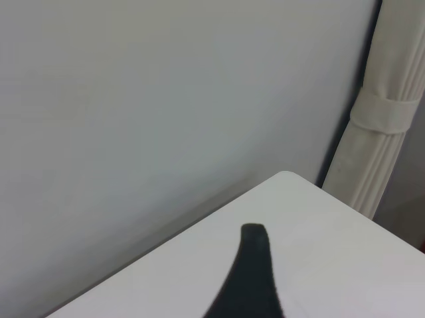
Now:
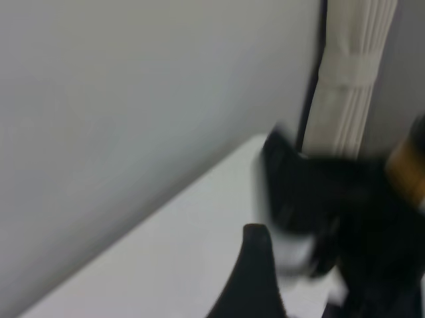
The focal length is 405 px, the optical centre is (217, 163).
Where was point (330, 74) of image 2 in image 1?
[363, 117]
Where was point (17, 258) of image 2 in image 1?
[21, 268]
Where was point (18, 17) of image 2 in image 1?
[68, 13]
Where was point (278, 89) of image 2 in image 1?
[309, 125]
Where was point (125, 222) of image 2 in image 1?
[138, 243]
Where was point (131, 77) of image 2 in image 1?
[170, 93]
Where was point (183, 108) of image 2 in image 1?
[215, 131]
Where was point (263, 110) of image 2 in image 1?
[291, 145]
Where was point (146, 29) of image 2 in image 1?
[193, 45]
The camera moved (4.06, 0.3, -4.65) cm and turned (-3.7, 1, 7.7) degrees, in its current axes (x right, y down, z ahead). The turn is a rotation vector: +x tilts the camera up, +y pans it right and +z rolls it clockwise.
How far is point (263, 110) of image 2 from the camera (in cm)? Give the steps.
Match in image 1: (291, 145)
Lens distortion: small
Without the rotation = (291, 145) rotated by (3.7, -1, -7.7) degrees = (279, 110)
Disparity in x = 279 - 263 = 16 px
Pixels from centre = 279 - 217 = 62 px
Depth = (focal length * move right - pixels from centre * move ahead) / disparity = (405 * 4.06 - 62 * (-4.65)) / 16 = (1644.3 - (-288.3)) / 16 = 1932.6 / 16 = 120.8 cm
